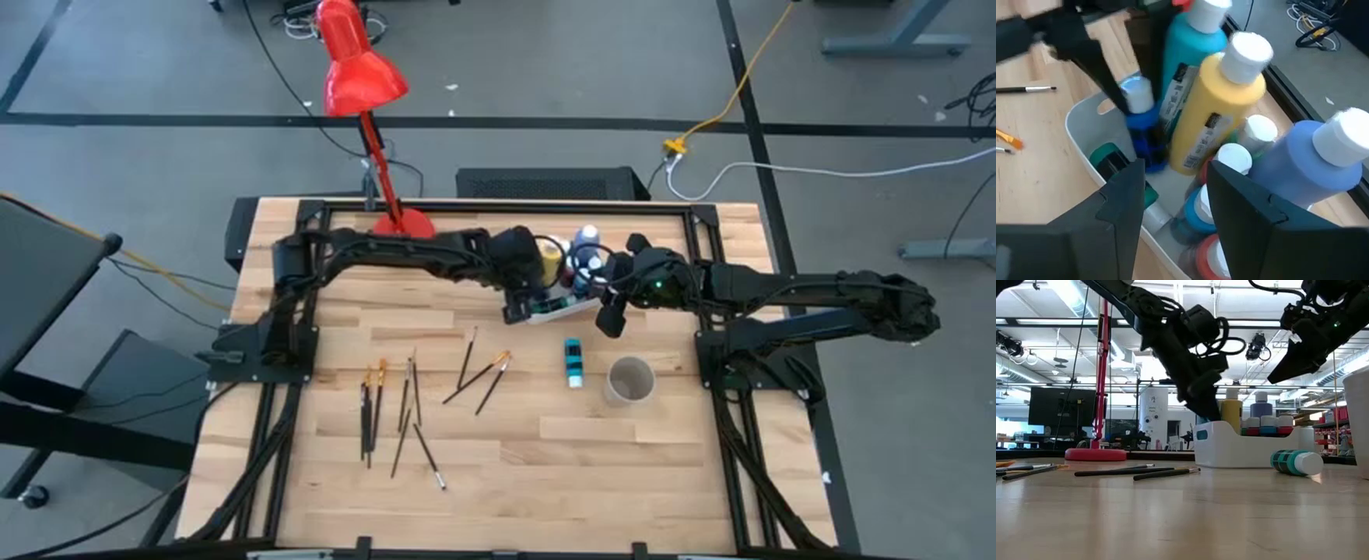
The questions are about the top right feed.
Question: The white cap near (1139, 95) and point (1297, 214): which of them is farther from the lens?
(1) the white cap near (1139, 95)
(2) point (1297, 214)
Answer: (1)

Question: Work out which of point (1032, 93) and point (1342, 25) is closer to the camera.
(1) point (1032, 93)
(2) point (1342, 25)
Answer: (1)

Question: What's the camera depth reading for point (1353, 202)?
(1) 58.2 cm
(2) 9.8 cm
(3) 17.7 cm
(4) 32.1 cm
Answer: (4)

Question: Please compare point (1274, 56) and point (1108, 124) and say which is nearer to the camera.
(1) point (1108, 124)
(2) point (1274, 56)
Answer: (1)

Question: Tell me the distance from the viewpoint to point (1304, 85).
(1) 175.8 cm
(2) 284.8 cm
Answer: (1)

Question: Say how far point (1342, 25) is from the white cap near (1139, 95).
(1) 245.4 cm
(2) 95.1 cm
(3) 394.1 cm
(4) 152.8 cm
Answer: (1)

